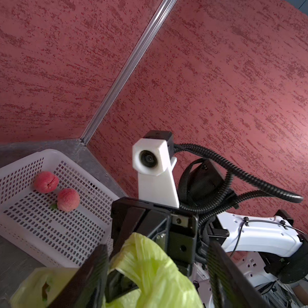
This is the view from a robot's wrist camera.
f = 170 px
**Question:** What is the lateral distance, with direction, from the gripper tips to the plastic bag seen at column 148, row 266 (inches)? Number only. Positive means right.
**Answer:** -0.3

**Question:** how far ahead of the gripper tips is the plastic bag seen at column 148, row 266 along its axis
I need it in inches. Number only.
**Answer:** 0.7

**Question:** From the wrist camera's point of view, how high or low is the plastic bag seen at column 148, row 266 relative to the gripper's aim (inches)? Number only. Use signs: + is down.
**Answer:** 1.7

